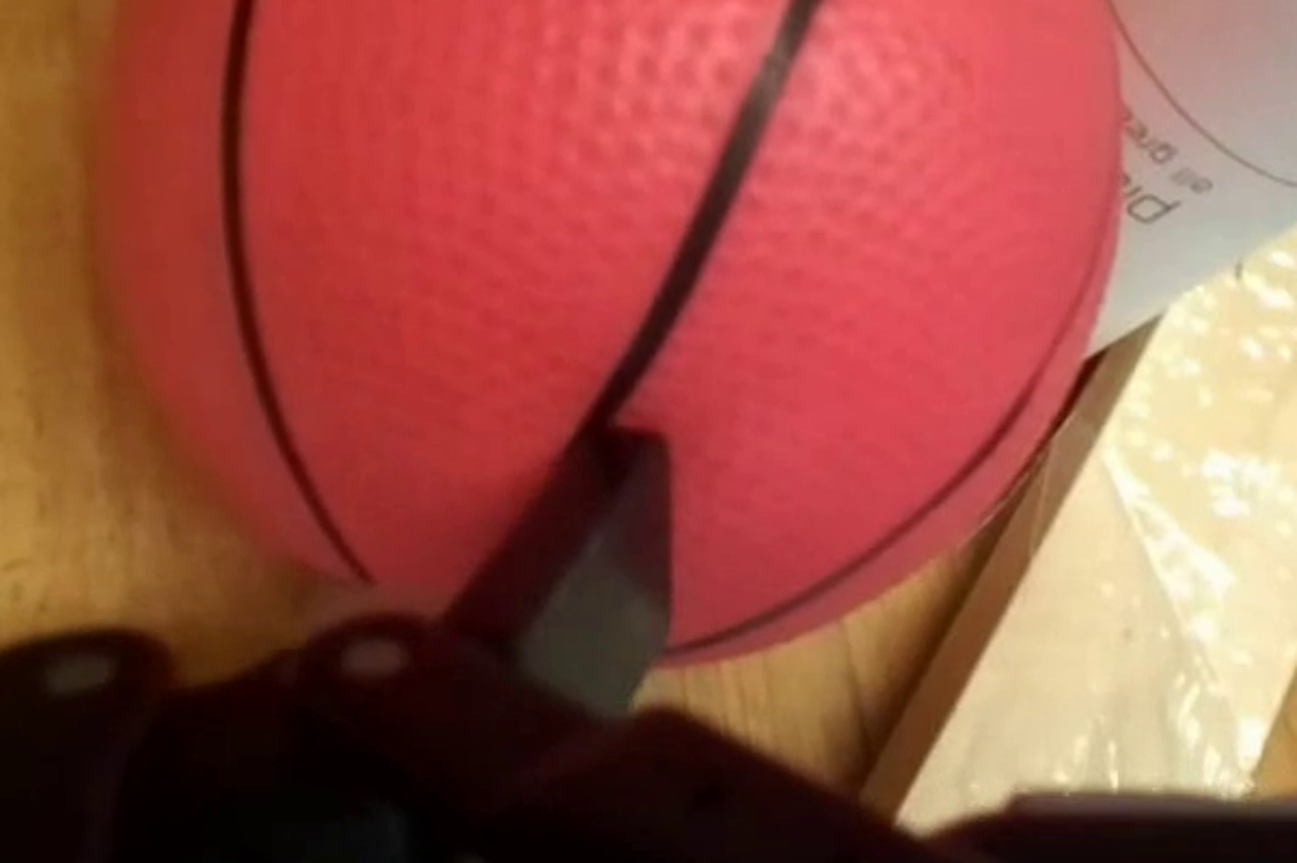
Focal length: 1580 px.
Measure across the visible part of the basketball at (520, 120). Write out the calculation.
Physical size ≈ 10.7 cm
Edges: (117, 32), (1114, 250)
Size in pixels = sqrt((1114 - 117)^2 + (250 - 32)^2) = 1021 px
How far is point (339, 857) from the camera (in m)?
0.113
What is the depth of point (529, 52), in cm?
14.0
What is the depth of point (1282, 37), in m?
0.200
